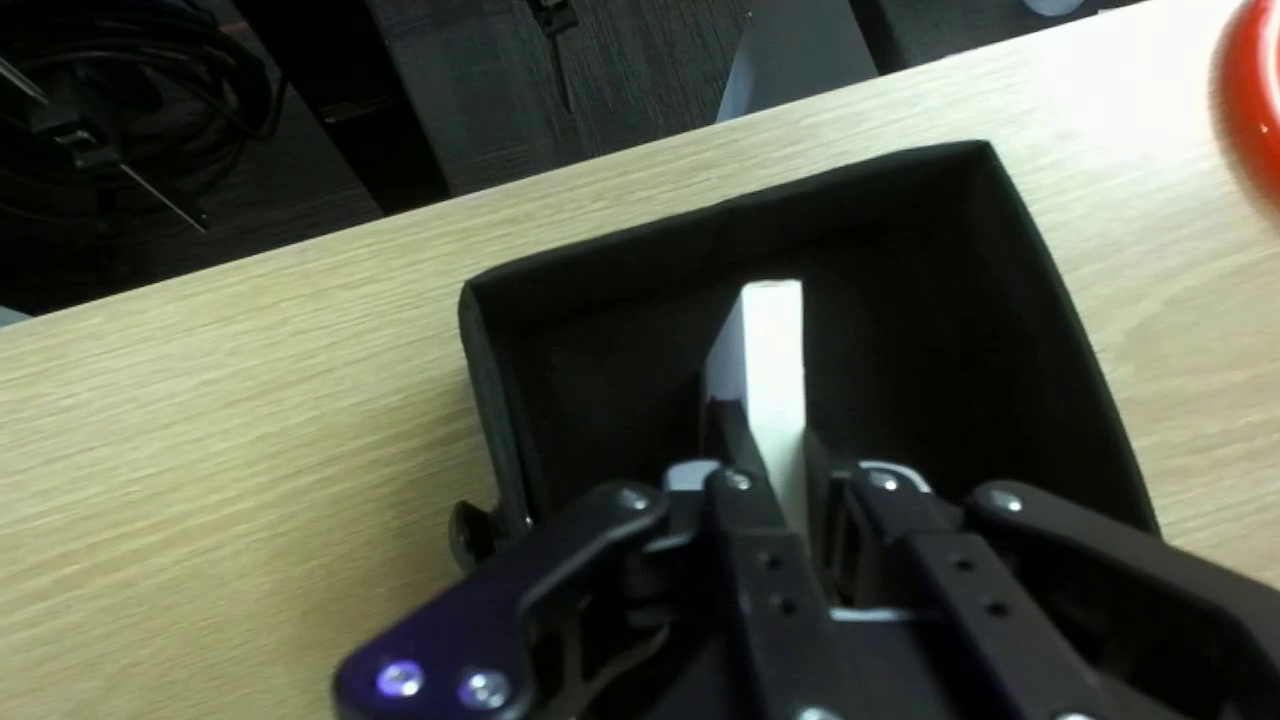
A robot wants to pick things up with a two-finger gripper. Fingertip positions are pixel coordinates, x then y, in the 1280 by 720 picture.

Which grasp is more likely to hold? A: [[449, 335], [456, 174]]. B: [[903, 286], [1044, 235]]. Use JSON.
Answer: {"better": "B", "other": "finger_hits_object"}

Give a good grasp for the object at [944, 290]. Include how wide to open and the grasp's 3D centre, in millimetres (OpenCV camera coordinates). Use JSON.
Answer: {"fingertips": [[769, 176], [772, 276]], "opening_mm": 34, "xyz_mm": [42, -45, 238]}

